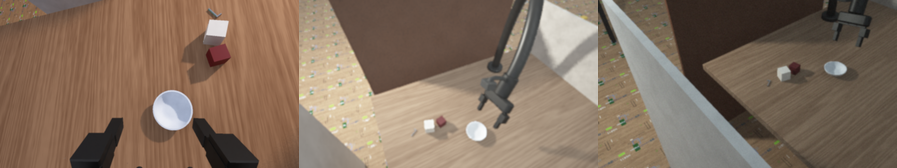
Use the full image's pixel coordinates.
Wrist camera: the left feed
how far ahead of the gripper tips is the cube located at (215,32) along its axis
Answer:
About 14.6 cm along the axis.
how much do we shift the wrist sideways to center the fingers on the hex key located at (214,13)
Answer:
Around 15.1 cm to the right.
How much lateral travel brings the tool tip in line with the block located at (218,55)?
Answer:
Estimate: 13.2 cm to the right.
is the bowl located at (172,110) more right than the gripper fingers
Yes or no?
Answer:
yes
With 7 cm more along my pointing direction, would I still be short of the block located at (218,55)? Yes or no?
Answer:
yes
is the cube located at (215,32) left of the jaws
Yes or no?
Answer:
no
